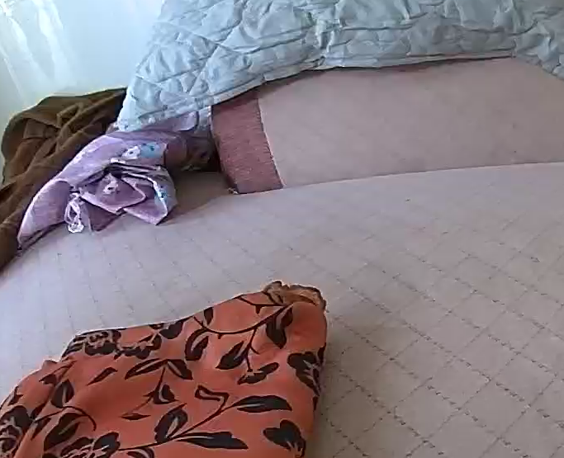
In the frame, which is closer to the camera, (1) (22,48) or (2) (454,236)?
(2) (454,236)

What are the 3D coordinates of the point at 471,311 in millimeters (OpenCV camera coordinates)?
(149, 59, 375)

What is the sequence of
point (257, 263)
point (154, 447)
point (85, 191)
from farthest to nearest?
point (85, 191) > point (257, 263) > point (154, 447)

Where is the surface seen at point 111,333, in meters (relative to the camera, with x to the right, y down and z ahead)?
(-0.145, 0.083, 0.407)

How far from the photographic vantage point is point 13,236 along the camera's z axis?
76.6 centimetres

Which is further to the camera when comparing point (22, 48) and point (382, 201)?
point (22, 48)

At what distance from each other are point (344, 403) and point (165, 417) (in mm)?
122

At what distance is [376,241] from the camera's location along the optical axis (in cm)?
50.5

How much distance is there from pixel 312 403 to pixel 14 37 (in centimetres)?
115.5

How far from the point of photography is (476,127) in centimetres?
63.4

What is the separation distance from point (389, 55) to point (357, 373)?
414 mm

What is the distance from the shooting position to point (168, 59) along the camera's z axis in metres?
0.68

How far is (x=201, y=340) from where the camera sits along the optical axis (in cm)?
35.4

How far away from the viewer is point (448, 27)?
0.57 m

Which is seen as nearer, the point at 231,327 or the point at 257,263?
the point at 231,327

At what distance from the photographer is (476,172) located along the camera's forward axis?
62.6cm

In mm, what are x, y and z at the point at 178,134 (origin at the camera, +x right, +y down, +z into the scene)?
(-153, -148, 755)

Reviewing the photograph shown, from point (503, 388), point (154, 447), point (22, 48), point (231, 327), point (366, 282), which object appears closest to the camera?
point (154, 447)

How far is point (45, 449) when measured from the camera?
0.949ft

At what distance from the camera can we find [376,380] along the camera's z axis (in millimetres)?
338

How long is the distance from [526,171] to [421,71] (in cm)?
18.4

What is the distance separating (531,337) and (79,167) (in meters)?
0.63

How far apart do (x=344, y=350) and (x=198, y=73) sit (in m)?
0.46
